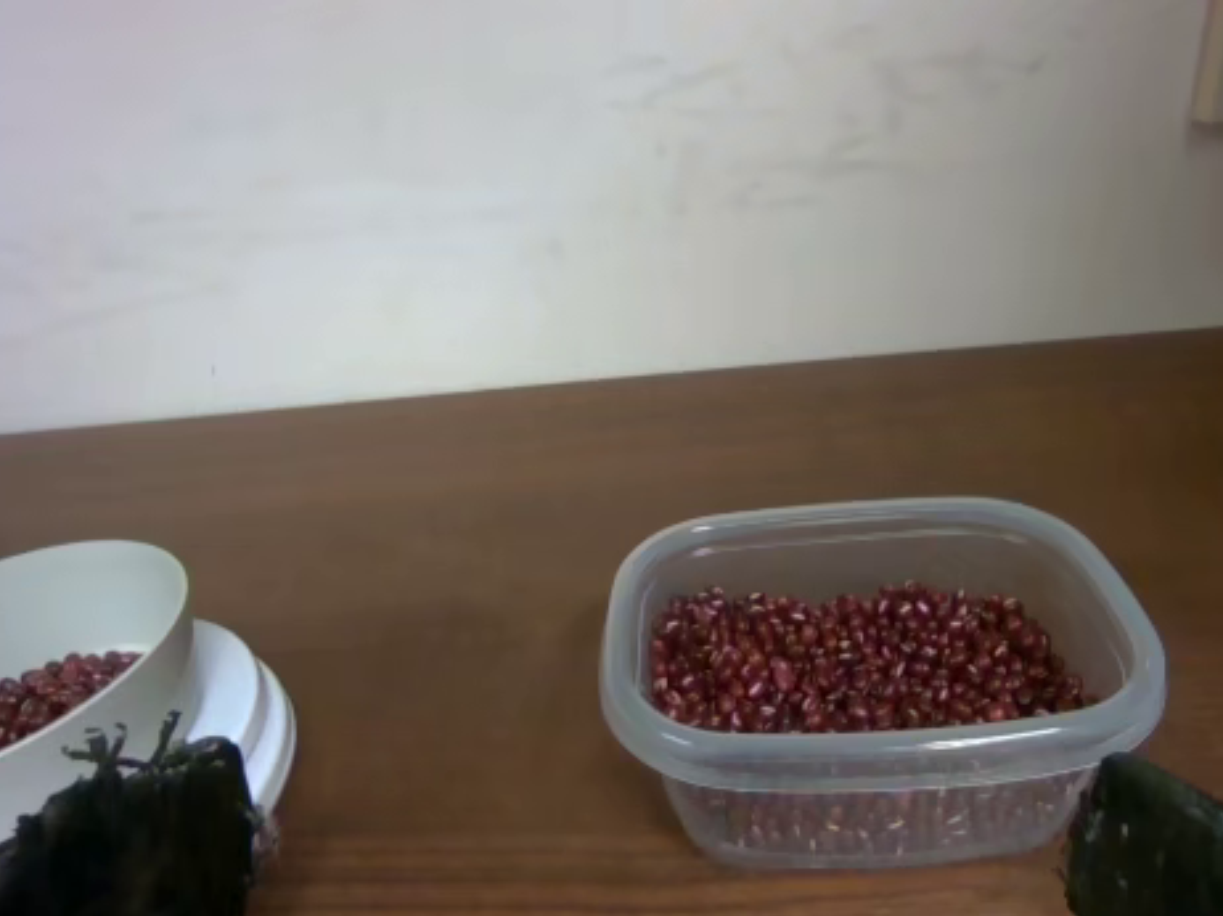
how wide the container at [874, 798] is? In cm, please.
15.4 cm.

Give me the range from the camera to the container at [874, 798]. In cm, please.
23.5 cm.

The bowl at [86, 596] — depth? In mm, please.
323 mm.

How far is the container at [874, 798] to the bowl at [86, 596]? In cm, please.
29.5 cm.

